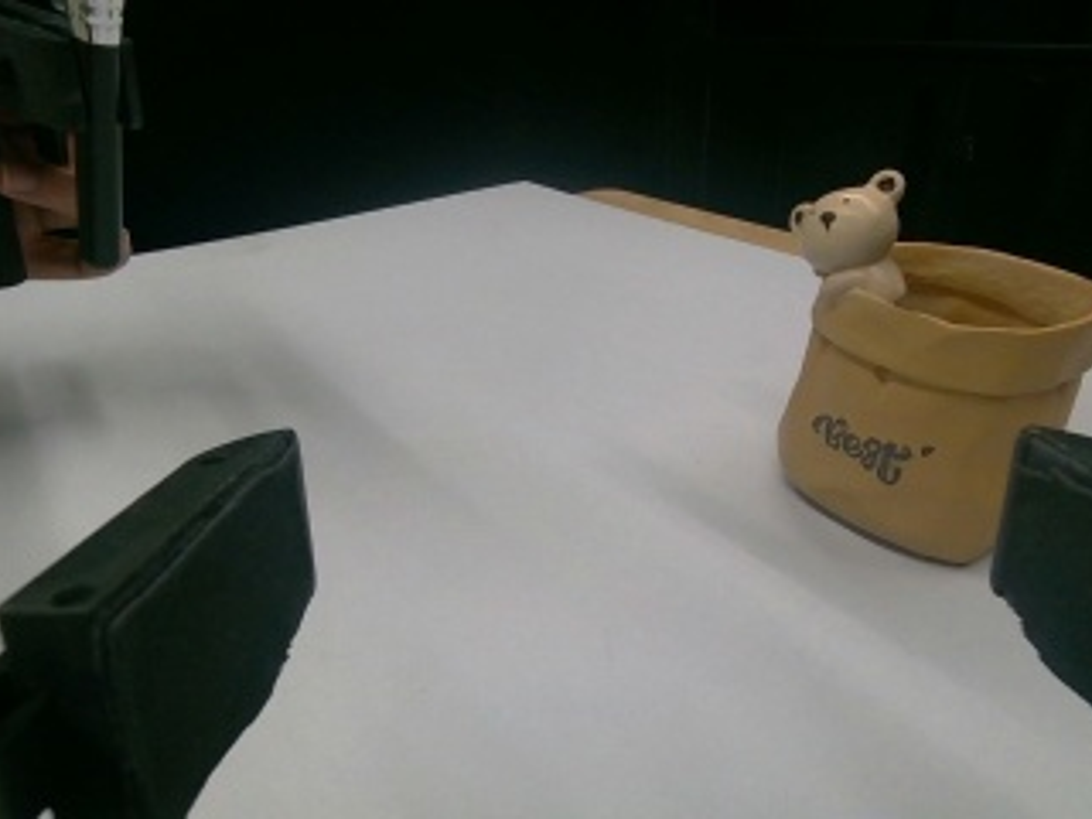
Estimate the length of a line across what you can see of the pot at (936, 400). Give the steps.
True size ≈ 10.0 cm
Opposite edges: (820, 510), (969, 245)
Size in pixels = √((969 − 820)² + (510 − 245)²) = 304 px
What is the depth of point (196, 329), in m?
0.413
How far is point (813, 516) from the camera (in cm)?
25.0
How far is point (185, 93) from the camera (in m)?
0.888
